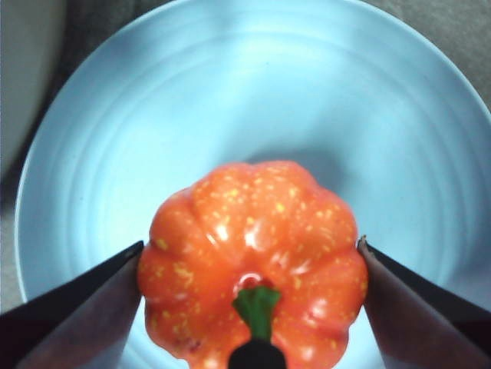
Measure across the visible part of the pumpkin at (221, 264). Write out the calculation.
True size ≈ 7.2 cm
Endpoints: (139, 264), (364, 264)
Size in pixels = 364 - 139 = 225 px
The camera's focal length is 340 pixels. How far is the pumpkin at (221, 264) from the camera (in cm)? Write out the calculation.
Distance from the camera = focal length · true size / size in pixels = 340 · 7.2 / 225 = 10.9 cm
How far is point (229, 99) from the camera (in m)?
0.164
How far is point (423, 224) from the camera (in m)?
0.157
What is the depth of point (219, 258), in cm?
10.5
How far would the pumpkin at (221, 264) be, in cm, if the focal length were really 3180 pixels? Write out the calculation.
Distance from the camera = focal length · true size / size in pixels = 3180 · 7.2 / 225 = 101.8 cm
